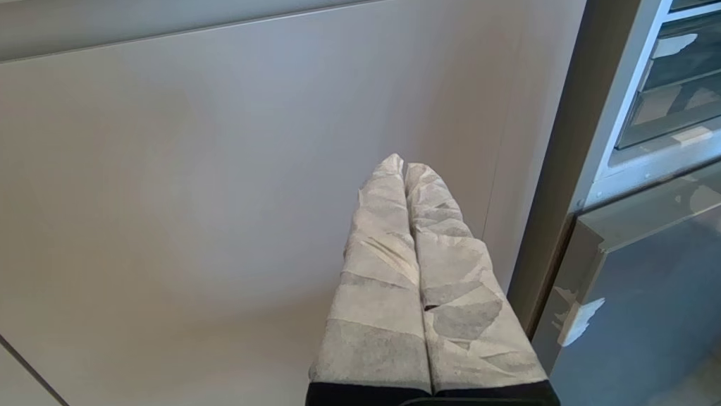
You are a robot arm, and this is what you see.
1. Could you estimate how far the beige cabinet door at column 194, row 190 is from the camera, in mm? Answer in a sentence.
It's 354 mm away.
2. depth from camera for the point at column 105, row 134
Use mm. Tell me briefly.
Looks like 303 mm.
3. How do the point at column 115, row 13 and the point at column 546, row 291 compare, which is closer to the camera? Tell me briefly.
Looks like the point at column 115, row 13.
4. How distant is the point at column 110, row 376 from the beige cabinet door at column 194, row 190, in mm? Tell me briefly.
Around 219 mm.
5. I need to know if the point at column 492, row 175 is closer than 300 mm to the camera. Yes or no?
No.
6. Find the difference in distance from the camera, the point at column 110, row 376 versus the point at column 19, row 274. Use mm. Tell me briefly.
Around 99 mm, I think.
